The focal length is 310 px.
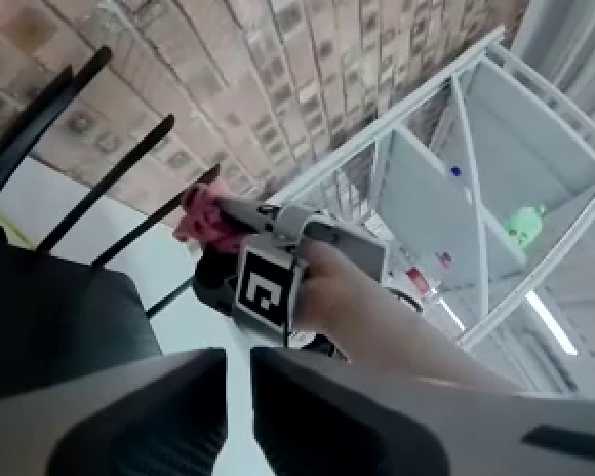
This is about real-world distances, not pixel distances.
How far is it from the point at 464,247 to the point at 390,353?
96.2cm

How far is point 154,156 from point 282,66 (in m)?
0.299

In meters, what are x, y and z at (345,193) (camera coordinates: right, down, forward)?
(0.221, -0.197, 1.405)

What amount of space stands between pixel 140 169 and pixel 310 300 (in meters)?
0.457

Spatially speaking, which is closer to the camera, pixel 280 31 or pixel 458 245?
pixel 280 31

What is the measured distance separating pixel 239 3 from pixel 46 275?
435 millimetres

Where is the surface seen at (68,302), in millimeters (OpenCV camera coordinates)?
(-213, 69, 247)

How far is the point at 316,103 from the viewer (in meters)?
0.699

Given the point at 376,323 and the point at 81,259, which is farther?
the point at 81,259

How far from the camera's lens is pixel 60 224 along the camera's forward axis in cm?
25.3

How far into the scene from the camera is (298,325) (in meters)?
0.236

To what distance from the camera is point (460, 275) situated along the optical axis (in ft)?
3.989

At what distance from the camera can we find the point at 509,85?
2.965 feet

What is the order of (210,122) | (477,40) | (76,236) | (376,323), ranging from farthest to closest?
1. (477,40)
2. (210,122)
3. (76,236)
4. (376,323)

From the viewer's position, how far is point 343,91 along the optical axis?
0.722 meters

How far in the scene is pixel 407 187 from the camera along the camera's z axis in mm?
1169

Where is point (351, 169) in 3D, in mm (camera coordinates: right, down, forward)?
(218, -267, 1205)

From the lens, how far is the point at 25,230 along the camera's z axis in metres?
0.286

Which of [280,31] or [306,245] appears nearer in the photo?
[306,245]

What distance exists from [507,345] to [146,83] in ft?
12.638

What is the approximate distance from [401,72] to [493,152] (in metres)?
0.707

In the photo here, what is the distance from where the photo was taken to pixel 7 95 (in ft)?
0.846

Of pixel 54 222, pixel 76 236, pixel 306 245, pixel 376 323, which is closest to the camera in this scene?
pixel 376 323
